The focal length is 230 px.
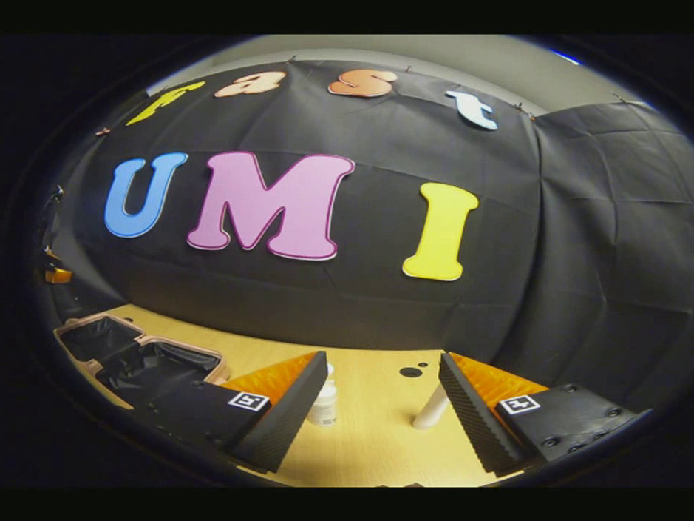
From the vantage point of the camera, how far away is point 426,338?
54.4cm

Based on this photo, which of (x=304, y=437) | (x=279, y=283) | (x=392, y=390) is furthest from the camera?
(x=279, y=283)

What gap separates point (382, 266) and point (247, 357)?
409 mm

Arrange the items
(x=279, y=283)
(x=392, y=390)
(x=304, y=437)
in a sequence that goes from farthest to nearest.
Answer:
(x=279, y=283)
(x=392, y=390)
(x=304, y=437)

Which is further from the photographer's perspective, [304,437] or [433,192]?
[433,192]

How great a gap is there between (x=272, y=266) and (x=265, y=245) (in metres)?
0.056

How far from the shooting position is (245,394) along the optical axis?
70 mm

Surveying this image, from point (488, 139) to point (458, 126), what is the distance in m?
0.103

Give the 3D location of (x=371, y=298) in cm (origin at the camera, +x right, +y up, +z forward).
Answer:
(5.5, -9.8, 50.4)

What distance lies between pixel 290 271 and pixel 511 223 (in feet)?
1.916

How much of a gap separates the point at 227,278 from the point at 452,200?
1.867 ft

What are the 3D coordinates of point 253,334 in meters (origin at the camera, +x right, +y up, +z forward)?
(-0.261, -0.213, 0.530)

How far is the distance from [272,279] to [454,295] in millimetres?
443

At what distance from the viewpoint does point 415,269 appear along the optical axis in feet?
1.607

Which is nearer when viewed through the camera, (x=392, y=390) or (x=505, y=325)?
(x=392, y=390)

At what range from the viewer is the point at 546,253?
0.481m

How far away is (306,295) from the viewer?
0.497 meters

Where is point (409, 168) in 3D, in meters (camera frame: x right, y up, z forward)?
(0.128, 0.233, 0.438)

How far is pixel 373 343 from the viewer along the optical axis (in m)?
0.541

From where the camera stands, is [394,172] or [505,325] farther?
[505,325]

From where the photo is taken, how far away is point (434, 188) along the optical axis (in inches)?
17.68

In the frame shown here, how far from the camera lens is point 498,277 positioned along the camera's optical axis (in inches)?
20.15

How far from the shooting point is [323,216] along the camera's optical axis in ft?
1.481
